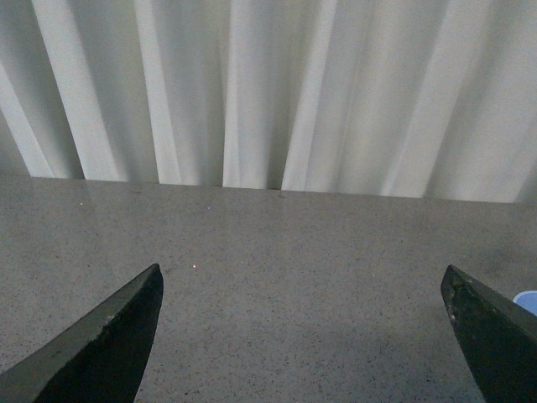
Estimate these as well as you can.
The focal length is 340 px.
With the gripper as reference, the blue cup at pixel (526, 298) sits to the right.
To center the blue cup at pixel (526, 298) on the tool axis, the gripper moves 0.24m to the right and 0.17m down.
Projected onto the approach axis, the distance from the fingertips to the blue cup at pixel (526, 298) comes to 0.16m.
